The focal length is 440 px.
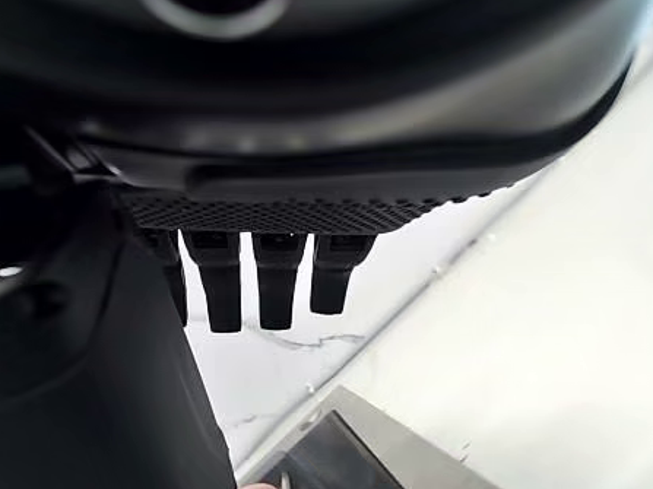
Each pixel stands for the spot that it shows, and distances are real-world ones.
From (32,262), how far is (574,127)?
2.86 inches

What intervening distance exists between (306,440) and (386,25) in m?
0.20

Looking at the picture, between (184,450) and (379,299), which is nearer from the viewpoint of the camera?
(184,450)

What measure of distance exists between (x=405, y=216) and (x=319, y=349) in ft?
1.57

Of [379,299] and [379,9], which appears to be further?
[379,299]

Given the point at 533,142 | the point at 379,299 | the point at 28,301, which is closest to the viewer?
the point at 28,301

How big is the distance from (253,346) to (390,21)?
1.724ft

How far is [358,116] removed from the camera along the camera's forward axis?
0.06 metres

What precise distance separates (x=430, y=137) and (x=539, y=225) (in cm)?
46.8

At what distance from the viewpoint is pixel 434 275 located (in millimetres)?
557

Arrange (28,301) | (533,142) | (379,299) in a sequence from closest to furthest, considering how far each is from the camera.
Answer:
(28,301)
(533,142)
(379,299)

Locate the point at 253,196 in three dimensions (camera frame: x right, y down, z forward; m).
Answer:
(-0.011, -0.007, 0.065)

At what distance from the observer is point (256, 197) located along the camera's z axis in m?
0.07

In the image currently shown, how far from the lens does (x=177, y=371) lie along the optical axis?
6.5 cm

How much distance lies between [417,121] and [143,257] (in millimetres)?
41

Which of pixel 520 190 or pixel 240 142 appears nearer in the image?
pixel 240 142

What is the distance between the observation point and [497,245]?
51.0 cm

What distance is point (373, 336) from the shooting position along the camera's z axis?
1.795ft

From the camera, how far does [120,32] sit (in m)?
0.04

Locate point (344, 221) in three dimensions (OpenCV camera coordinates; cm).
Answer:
(0.3, -0.4, 8.7)

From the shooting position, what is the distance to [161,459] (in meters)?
0.06

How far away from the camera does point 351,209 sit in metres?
0.08

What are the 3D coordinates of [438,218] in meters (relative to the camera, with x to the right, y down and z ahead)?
(0.133, -0.030, 0.567)
